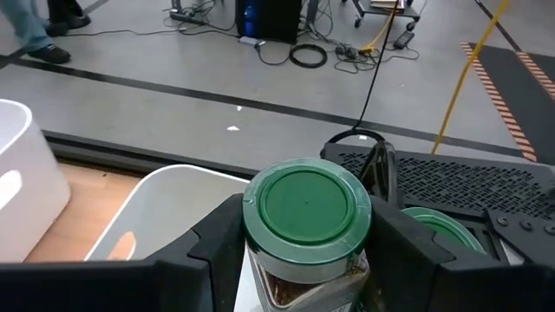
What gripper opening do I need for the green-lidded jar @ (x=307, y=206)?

roughly 4.0 cm

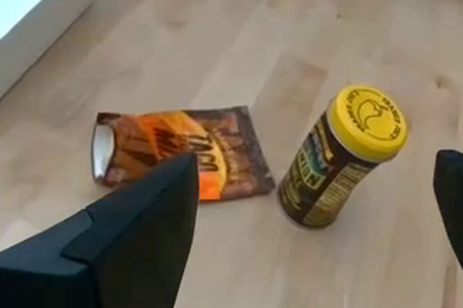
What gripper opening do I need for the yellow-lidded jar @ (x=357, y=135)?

roughly 4.3 cm

